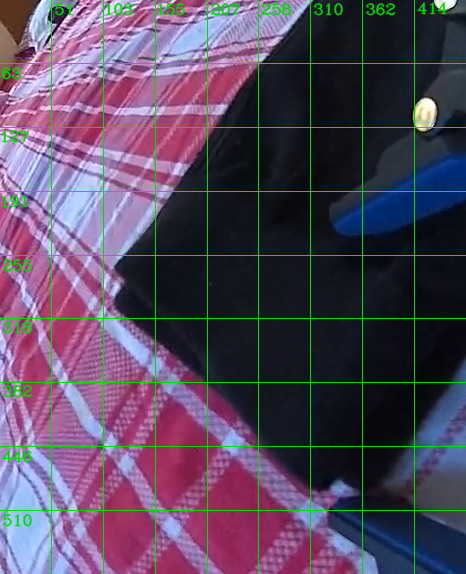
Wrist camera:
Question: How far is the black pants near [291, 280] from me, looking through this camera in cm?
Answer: 12

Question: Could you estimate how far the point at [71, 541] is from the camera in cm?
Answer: 17

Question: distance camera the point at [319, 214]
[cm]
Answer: 14

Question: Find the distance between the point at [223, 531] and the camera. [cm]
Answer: 13

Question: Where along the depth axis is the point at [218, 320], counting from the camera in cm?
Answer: 13

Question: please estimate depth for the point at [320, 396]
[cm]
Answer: 10

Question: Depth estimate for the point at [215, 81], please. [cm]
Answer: 26

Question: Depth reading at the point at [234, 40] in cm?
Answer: 27

